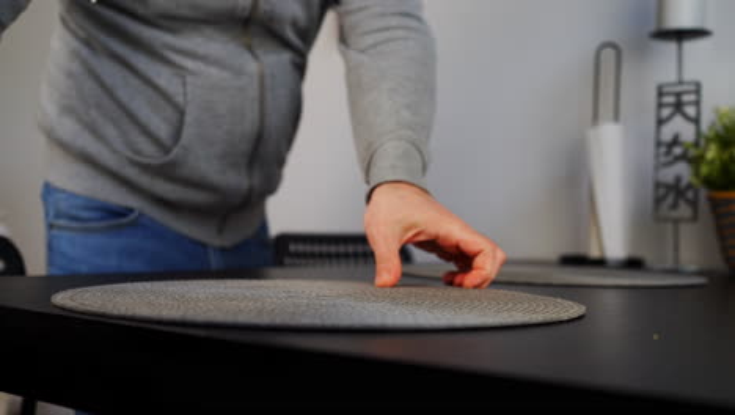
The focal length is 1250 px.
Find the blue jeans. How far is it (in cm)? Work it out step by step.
Location: (132, 241)
Edge pixels: (46, 228), (272, 261)
Size in pixels = sqrt((272 - 46)^2 + (261 - 228)^2) = 228 px
Real size: about 38.0 cm
Depth = focal length * real size / size in pixels = 1250 * 38.0 / 228 = 208.3 cm
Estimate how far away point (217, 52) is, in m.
2.09
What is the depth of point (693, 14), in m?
2.93
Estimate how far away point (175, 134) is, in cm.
210.8
